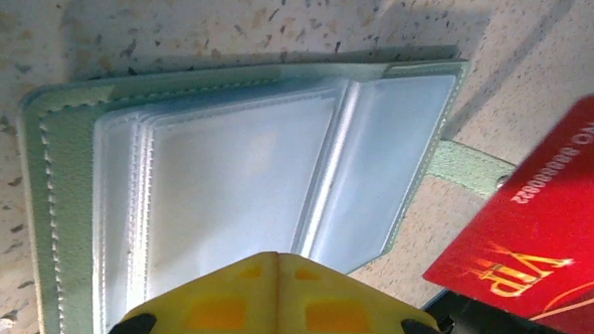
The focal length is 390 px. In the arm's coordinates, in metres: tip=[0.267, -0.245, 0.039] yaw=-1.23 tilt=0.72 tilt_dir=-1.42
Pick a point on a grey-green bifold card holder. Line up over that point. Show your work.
Grey-green bifold card holder: at (164, 177)
Spot straight below the gripper: (232, 228)
Gap right in the picture ≈ -0.015 m
Gap up in the picture ≈ 0.026 m
Picture right, in the arm's axes = (cos(yaw), sin(yaw)) = (cos(-1.23), sin(-1.23)) = (0.334, -0.942)
Picture up, in the arm's axes = (-sin(yaw), cos(yaw)) = (0.942, 0.334)
Move = gap right · picture right + gap up · picture up = -0.015 · (0.334, -0.942) + 0.026 · (0.942, 0.334) = (0.019, 0.023) m
Goal = tip + move = (0.267, -0.245) + (0.019, 0.023) = (0.286, -0.222) m
Length of the move = √(0.019² + 0.023²) = 0.030 m
Lined up already (within 0.02 m)? 0.030 ≥ 0.02, so no
